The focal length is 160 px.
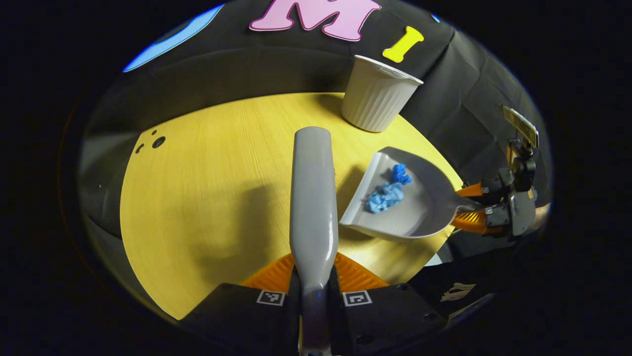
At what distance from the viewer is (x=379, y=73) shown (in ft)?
0.841

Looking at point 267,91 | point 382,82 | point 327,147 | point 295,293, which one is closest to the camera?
point 295,293

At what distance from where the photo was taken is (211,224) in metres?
0.214

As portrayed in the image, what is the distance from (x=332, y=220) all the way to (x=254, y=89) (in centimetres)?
53.6

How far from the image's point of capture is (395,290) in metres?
0.060

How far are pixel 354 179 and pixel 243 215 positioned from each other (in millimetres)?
225

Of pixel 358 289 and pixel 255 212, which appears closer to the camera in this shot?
pixel 358 289

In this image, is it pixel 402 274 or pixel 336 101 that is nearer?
pixel 402 274

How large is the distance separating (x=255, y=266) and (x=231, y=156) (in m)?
0.245

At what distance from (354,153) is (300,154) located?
0.844 feet

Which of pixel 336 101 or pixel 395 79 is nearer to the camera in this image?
pixel 395 79

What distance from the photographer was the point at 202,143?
0.305 m

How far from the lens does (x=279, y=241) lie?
22.7 cm

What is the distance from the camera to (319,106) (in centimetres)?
46.0

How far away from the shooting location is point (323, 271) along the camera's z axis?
0.300 ft

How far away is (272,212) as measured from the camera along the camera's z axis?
9.90 inches

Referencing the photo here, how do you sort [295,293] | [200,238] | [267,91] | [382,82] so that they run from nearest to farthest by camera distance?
[295,293], [200,238], [382,82], [267,91]

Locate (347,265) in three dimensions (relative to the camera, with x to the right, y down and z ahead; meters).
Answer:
(0.025, 0.076, 0.107)

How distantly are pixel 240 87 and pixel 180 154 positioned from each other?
0.299 metres

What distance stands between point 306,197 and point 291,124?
33.0 centimetres

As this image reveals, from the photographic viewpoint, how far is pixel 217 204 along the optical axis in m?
0.235

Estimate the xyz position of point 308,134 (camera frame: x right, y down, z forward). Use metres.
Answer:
(-0.006, -0.048, 0.139)

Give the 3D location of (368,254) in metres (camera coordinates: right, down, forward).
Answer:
(0.092, 0.146, 0.237)
